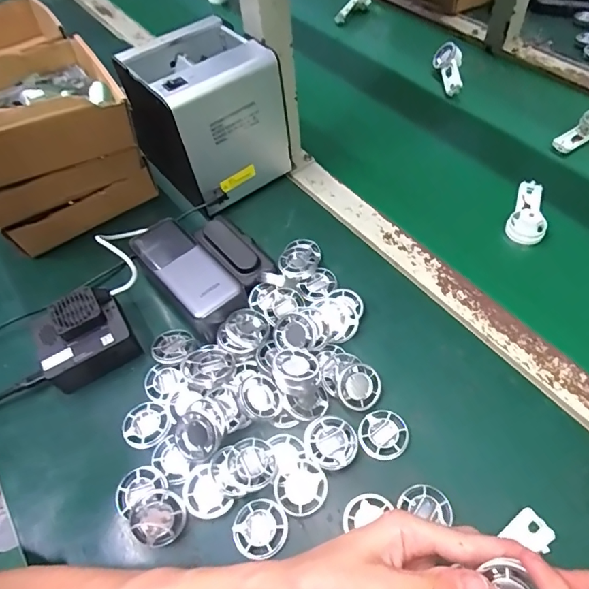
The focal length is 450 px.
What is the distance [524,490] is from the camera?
1.070 feet

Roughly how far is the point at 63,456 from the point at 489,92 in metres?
0.700

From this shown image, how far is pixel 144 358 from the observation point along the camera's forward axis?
0.431 metres

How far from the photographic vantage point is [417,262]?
473 millimetres

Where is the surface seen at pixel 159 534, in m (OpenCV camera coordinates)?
(-0.098, 0.176, 0.330)

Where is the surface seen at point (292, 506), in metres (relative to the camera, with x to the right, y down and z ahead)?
(-0.001, 0.160, 0.335)

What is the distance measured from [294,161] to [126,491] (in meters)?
0.413

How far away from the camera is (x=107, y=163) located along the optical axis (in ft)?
1.570

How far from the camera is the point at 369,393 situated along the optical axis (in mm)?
381

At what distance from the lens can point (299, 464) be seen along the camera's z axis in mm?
348

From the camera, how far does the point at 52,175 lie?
17.93 inches

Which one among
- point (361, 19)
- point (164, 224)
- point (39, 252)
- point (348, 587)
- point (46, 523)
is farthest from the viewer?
point (361, 19)

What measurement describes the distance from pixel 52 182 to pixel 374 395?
0.374 m

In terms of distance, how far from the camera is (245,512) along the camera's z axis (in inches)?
13.32

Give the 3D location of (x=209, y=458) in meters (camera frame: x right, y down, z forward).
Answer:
(-0.067, 0.129, 0.356)

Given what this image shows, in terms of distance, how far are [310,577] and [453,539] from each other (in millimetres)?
81

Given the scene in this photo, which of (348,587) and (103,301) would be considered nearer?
(348,587)

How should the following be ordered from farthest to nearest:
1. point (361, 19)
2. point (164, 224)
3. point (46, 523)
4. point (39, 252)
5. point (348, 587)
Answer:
1. point (361, 19)
2. point (39, 252)
3. point (164, 224)
4. point (46, 523)
5. point (348, 587)

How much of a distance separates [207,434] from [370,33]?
77.0 centimetres

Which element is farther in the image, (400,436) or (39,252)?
(39,252)

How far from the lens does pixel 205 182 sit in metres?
0.494

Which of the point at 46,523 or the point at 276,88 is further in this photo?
the point at 276,88

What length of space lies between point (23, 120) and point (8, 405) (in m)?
0.249
